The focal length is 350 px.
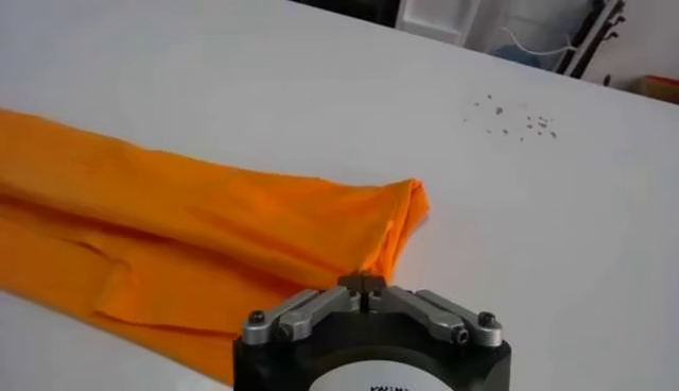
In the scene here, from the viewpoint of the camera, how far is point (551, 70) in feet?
4.960

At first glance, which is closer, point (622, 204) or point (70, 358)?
point (70, 358)

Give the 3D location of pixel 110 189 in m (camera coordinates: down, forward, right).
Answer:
(-0.006, 0.295, -0.199)

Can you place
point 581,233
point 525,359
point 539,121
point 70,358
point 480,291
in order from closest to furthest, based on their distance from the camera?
point 70,358 < point 525,359 < point 480,291 < point 581,233 < point 539,121

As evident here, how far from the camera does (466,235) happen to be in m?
0.311

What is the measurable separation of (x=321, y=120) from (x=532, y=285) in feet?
0.866

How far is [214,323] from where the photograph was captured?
23.8 cm

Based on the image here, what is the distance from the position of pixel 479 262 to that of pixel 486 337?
0.155 metres

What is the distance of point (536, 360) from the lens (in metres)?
0.245

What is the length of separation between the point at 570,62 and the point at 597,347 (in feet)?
4.882

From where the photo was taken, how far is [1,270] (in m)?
0.244

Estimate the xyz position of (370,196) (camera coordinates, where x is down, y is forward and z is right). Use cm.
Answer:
(-0.1, 30.8, 2.4)

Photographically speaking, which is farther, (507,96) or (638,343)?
(507,96)

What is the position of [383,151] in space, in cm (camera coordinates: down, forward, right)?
(-4.8, 37.1, 4.2)

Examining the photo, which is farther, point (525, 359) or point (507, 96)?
point (507, 96)

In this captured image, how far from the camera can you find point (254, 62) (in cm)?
45.9

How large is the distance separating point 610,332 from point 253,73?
0.449 meters

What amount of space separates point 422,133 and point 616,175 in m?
0.222

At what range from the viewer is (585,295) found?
0.284 m

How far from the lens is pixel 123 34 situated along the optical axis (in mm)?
470

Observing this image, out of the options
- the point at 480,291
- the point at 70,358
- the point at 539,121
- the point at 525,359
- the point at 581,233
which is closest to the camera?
the point at 70,358

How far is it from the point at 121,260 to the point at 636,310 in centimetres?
40.8

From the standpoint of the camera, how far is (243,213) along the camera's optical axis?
28.9 cm
